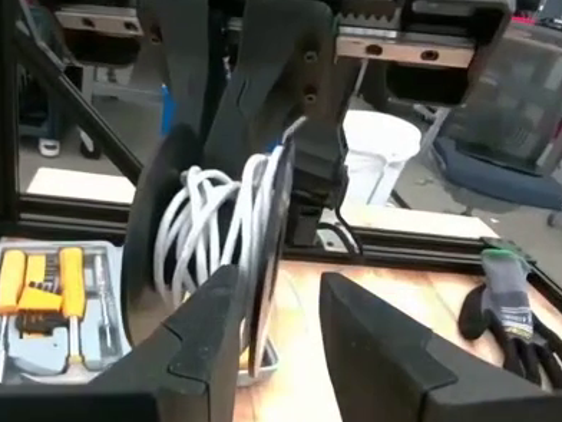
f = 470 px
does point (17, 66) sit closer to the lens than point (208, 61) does Nope
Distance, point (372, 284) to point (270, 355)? Approx. 22.0 centimeters
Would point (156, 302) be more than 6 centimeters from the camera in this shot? Yep
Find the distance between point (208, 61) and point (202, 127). Approx. 2.5 centimeters
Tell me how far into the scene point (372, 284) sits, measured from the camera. Approx. 60.2 centimeters
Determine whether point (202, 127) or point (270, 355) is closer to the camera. Point (202, 127)
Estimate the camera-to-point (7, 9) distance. Approx. 39.5 centimeters
